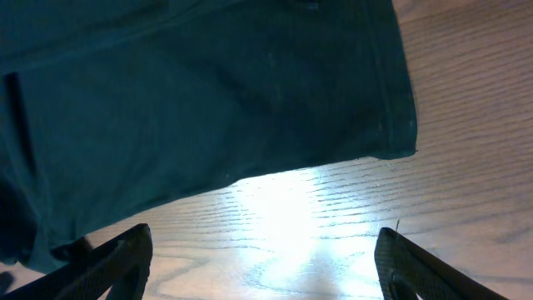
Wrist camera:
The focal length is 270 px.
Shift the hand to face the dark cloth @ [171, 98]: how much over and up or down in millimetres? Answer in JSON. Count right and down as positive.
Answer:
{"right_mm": -80, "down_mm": -15}
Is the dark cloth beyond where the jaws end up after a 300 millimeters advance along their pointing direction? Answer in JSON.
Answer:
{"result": false}
